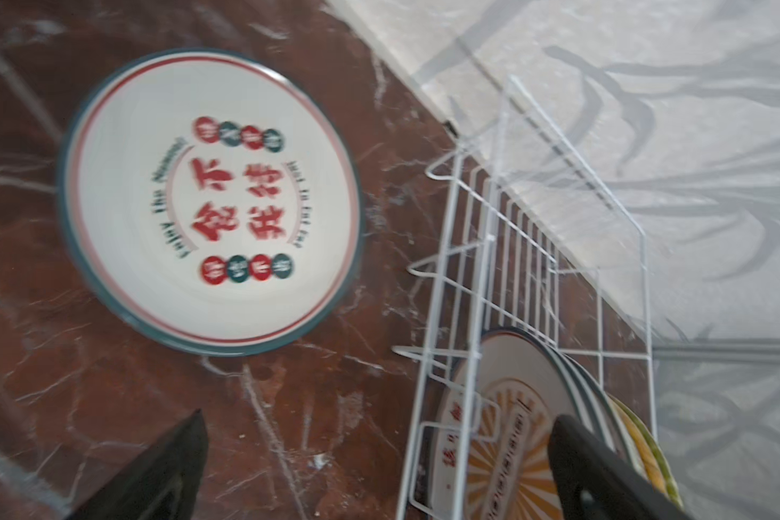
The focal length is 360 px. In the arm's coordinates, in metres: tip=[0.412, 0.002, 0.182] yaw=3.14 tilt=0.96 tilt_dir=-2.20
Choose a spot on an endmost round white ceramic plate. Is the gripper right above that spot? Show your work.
Endmost round white ceramic plate: pixel (209, 189)
Where the gripper would land: (194, 374)
Gap right in the image ~ -0.006 m, ignoring height (the point only appears right of the landing spot because of the viewpoint)
Gap up in the image ~ 0.114 m
Image right, in the arm's axes = (cos(yaw), sin(yaw)) = (cos(3.14), sin(3.14)) = (-1.000, 0.002)
Image up, in the arm's axes = (-sin(yaw), cos(yaw)) = (-0.002, -1.000)
Move = gap right * image right + gap up * image up = -0.006 * (-1.000, 0.002) + 0.114 * (-0.002, -1.000) = (0.006, -0.114) m
Goal = tip + move = (0.412, 0.002) + (0.006, -0.114) = (0.418, -0.112) m
Length of the move = sqrt(0.006**2 + (-0.114)**2) = 0.114 m
Lined up (within 0.02 m)? 0.114 >= 0.02, so no
